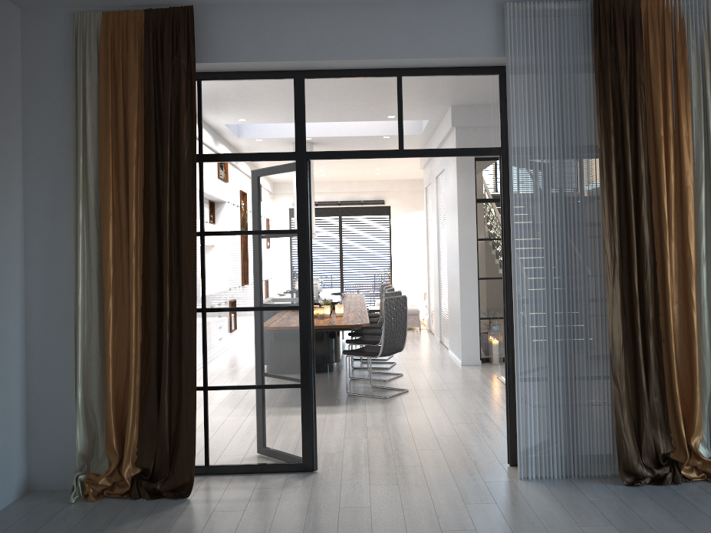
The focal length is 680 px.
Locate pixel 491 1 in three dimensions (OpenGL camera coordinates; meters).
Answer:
(0.88, 1.72, -4.34)

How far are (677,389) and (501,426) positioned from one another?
5.79 feet

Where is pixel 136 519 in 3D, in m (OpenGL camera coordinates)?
(-1.22, -1.41, -3.86)

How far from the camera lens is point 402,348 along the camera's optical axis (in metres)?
7.23

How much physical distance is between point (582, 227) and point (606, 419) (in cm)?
123

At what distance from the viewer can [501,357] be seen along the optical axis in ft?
28.7

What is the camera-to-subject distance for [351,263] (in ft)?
57.5

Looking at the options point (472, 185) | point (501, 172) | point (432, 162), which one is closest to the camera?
point (501, 172)

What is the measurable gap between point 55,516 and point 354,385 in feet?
13.3

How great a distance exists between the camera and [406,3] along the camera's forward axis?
171 inches

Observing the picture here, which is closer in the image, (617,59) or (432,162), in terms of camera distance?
(617,59)

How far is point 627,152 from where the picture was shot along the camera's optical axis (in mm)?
4196

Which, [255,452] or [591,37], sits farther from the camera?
[255,452]

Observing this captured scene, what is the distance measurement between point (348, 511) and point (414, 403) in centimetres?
283

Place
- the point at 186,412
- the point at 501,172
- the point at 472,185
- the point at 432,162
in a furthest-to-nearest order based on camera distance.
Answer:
the point at 432,162
the point at 472,185
the point at 501,172
the point at 186,412

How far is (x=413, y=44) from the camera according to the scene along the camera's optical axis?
435cm

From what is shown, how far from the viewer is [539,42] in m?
4.31

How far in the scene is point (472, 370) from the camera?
8414 mm

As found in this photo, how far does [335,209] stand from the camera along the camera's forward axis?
17244 millimetres

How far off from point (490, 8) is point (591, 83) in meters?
0.81

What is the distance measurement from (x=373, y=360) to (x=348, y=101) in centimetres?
538

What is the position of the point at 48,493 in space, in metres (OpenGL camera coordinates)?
(-1.92, -1.42, -4.33)

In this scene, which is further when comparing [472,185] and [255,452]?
[472,185]
